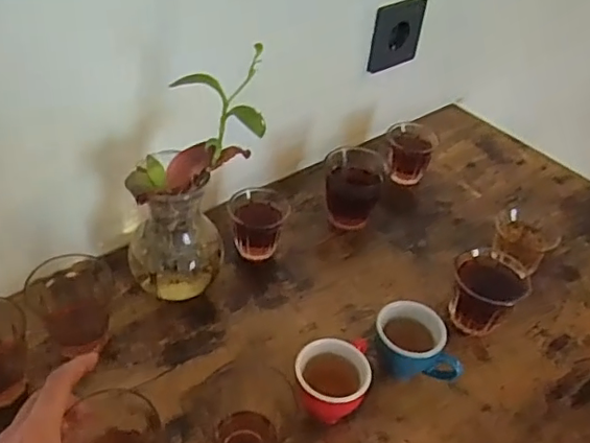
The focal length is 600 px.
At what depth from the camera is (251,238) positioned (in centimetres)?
67.4

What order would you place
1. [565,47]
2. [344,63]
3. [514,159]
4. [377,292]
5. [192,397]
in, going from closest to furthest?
[192,397] < [377,292] < [344,63] < [514,159] < [565,47]

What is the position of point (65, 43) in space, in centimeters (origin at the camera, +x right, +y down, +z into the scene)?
(-21.9, -17.0, 56.4)

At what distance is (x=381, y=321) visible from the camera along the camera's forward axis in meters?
0.57

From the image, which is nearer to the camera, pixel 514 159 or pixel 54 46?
pixel 54 46

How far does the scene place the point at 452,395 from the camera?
0.58 metres

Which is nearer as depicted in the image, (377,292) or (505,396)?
(505,396)

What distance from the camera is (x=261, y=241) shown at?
67.8cm

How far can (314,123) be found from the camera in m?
0.79

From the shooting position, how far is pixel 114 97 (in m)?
0.58

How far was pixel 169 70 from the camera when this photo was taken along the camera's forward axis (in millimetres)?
598

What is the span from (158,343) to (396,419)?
0.791 ft

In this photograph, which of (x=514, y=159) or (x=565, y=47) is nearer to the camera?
(x=514, y=159)

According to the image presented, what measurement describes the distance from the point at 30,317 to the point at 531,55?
185.1 cm

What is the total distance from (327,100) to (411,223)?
7.41 inches

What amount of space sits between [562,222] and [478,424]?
1.066 feet

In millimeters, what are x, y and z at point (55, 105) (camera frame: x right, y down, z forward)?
(-233, -113, 575)

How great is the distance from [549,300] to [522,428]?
6.87 inches

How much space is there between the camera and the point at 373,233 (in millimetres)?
742

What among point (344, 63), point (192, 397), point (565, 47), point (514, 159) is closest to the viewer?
point (192, 397)

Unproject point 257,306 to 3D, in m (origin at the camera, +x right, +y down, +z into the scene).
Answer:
(-0.040, 0.091, 0.643)

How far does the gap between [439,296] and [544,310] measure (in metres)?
0.12

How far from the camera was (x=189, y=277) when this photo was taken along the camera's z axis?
0.61m
